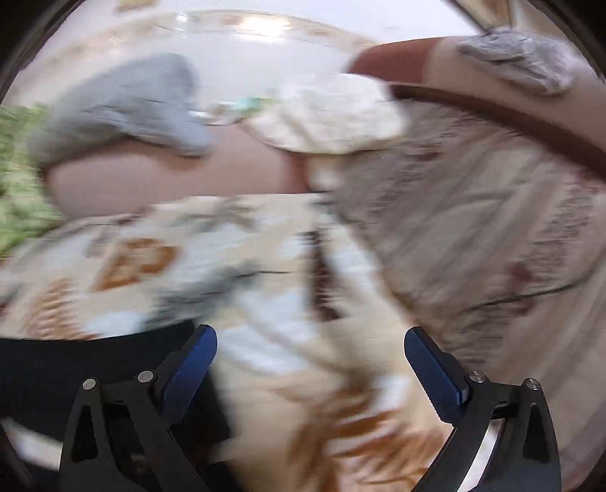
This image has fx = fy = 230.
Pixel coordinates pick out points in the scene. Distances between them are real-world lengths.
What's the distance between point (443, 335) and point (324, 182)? 0.410 metres.
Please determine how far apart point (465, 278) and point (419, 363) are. 0.183 metres.
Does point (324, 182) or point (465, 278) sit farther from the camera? Point (324, 182).
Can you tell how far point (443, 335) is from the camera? 0.216 metres.
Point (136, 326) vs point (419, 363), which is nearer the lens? Point (419, 363).
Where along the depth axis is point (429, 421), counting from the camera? 0.133 metres.
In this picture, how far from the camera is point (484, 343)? 0.174 metres.
